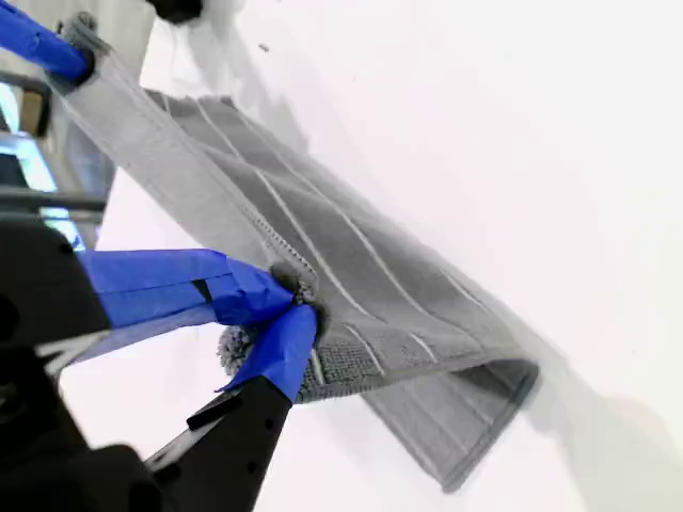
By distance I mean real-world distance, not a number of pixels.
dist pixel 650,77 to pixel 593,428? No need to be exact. Pixel 593,428 lies at a distance from pixel 650,77 of about 6 in.
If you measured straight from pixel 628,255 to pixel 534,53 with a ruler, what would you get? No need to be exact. The direct distance between pixel 628,255 and pixel 534,53 works out to 4 in.
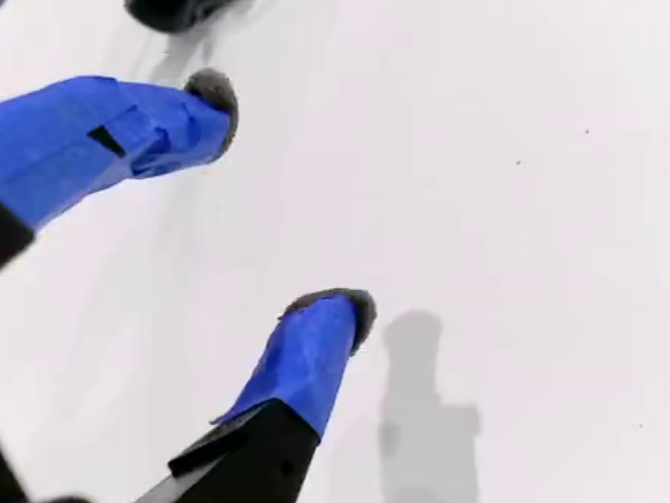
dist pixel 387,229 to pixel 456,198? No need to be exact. Pixel 456,198 lies at a distance from pixel 387,229 of about 1 in.
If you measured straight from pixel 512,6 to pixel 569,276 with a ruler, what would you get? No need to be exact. The direct distance between pixel 512,6 and pixel 569,276 works out to 3 in.
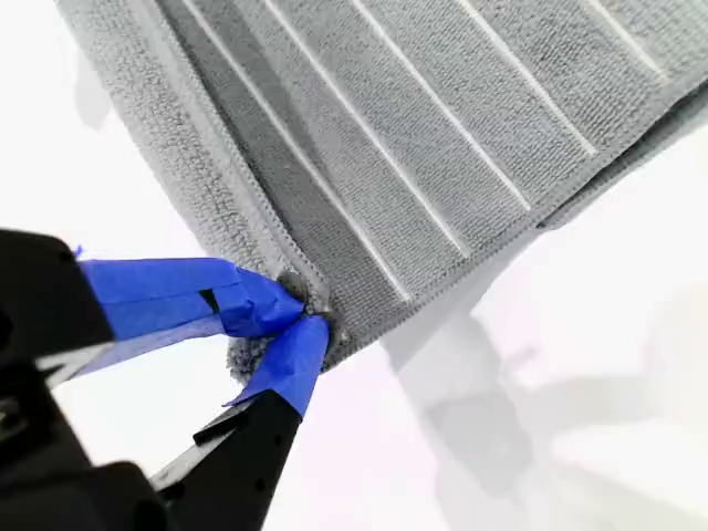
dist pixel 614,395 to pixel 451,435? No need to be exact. Pixel 451,435 lies at a distance from pixel 614,395 of about 2 in.
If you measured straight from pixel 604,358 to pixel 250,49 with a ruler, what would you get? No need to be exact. The direct distance between pixel 604,358 and pixel 250,49 works out to 6 in.
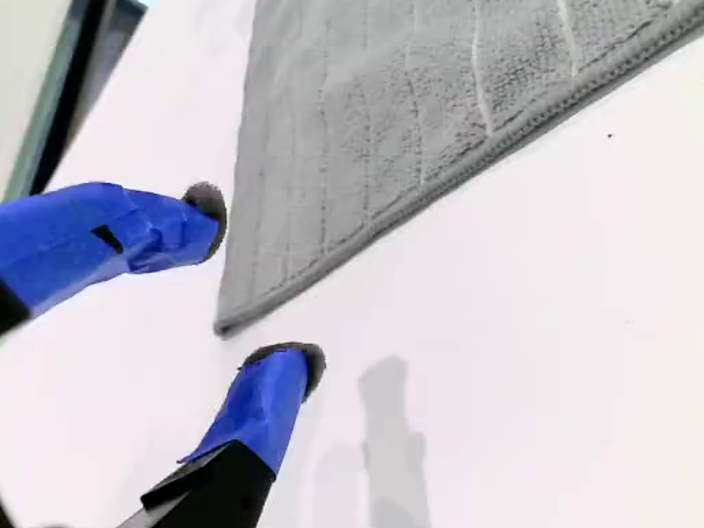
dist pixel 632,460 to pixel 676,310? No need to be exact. Pixel 676,310 lies at a distance from pixel 632,460 of about 1 in.
